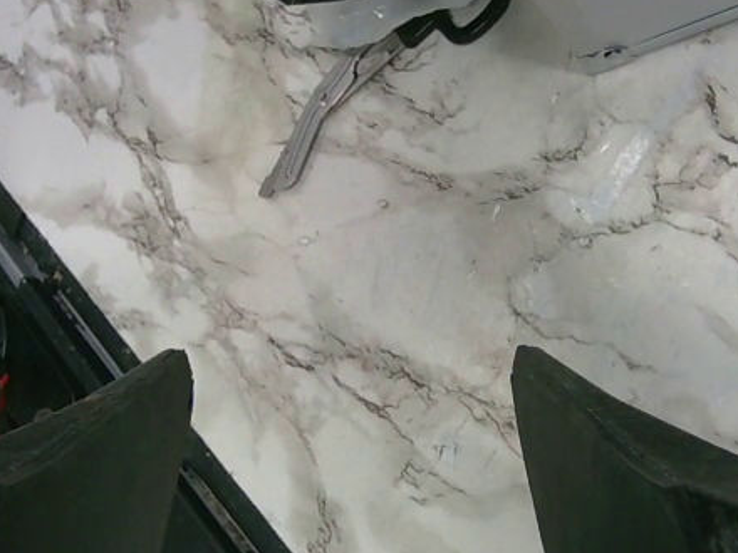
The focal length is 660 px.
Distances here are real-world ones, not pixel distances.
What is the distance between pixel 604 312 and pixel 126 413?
0.167 m

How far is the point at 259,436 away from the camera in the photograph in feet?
1.010

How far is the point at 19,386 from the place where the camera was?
0.411 meters

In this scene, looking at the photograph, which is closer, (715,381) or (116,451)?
(116,451)

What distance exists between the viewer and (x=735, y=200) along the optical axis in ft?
0.673

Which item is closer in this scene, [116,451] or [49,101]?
[116,451]

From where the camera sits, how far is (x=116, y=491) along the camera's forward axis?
0.348ft

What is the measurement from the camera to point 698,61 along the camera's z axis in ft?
0.705

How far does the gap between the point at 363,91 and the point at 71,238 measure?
222 mm

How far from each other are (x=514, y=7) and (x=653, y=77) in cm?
6.3

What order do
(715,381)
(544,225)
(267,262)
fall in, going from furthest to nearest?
(267,262)
(544,225)
(715,381)

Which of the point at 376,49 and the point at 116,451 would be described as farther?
the point at 376,49

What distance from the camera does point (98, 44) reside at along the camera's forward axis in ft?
1.339

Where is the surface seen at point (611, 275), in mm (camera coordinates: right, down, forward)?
(83, 0, 225)

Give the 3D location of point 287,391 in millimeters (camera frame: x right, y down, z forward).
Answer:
(-37, 52, 300)

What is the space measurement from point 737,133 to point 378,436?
0.564ft

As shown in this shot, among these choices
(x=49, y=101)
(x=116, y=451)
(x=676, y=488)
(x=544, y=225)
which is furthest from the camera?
(x=49, y=101)

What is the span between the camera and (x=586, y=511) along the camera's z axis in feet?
0.317

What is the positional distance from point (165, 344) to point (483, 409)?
18.3 centimetres

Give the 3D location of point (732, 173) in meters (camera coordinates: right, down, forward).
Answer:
(0.115, -0.033, 0.206)

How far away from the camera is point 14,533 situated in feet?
0.252

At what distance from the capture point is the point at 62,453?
89mm

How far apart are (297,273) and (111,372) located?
15.1 centimetres
